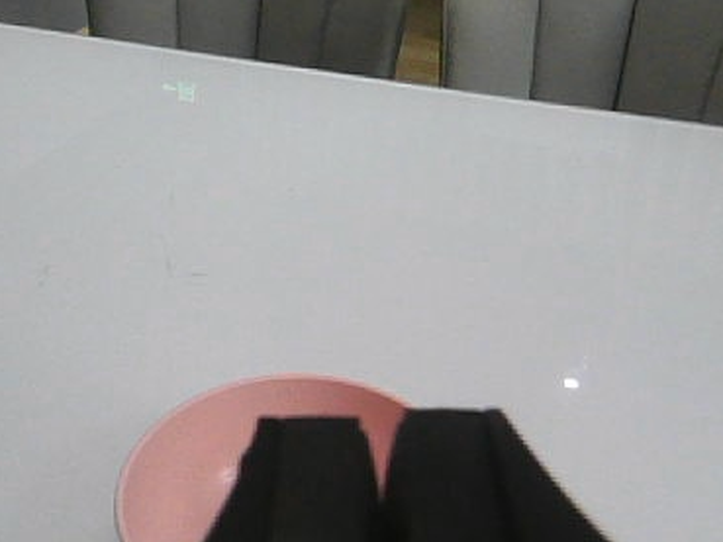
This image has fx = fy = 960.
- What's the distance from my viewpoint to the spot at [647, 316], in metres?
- The spot at [647, 316] sits about 0.597 m away.
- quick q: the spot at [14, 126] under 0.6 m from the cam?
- No.
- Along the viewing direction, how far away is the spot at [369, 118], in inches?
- Approximately 33.3 in.
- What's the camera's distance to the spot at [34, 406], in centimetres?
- 49.0 cm.
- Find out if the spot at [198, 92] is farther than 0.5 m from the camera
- Yes.
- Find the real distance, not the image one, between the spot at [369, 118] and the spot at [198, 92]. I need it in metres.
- It comes to 0.160 m.
